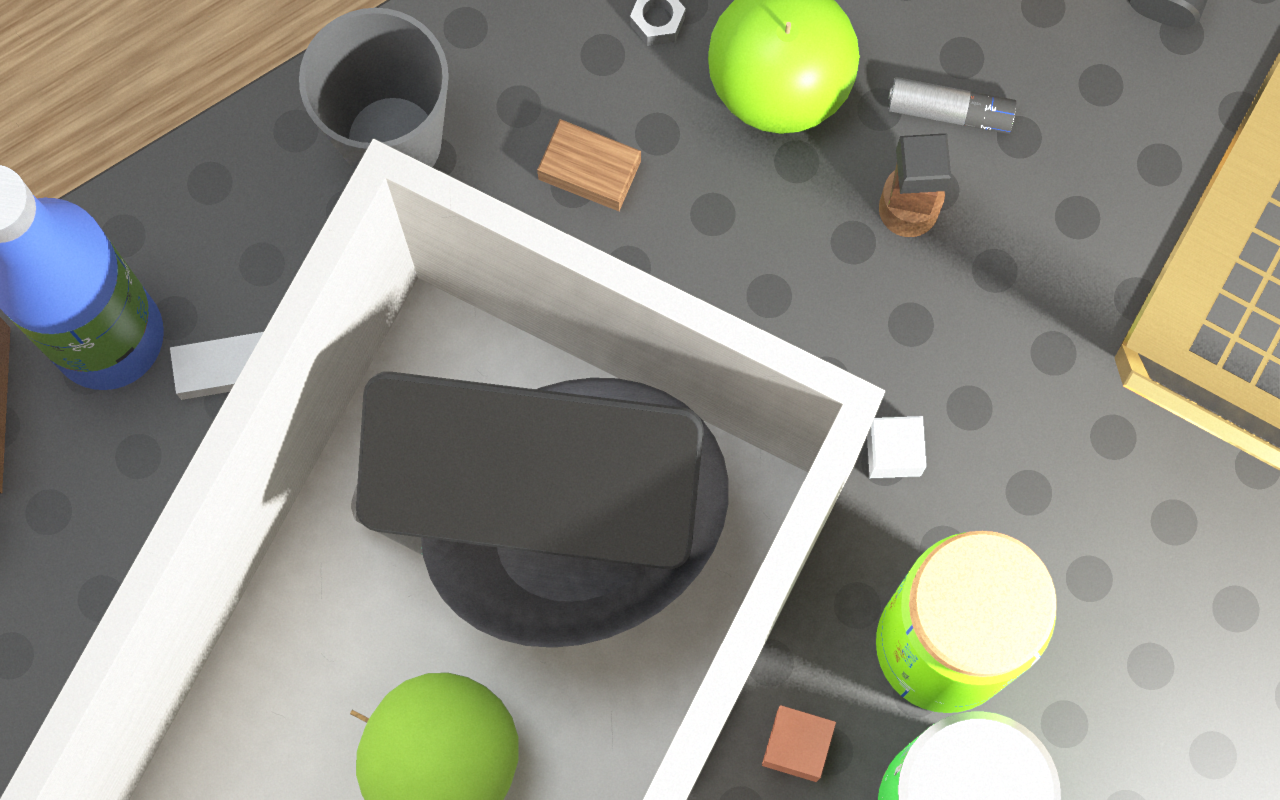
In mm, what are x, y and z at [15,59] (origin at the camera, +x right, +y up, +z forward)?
(-513, 280, 2016)

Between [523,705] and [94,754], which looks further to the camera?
[523,705]

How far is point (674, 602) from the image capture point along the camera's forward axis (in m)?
1.242

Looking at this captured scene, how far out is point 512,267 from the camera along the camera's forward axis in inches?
45.63

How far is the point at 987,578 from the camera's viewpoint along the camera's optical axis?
3.599 feet

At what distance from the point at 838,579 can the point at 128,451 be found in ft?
1.214

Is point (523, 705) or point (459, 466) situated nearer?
point (459, 466)

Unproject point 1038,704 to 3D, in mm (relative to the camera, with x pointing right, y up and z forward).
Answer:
(200, -153, 1233)

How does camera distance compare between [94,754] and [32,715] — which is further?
[32,715]

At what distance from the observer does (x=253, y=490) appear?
1.161 m

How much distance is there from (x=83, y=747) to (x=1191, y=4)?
67.5 cm

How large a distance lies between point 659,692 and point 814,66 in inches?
12.79

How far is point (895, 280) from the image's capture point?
128.4 cm

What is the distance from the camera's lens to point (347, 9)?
202.5cm

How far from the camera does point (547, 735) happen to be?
4.026ft

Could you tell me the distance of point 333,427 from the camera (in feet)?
4.129

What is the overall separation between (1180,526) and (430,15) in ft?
1.568
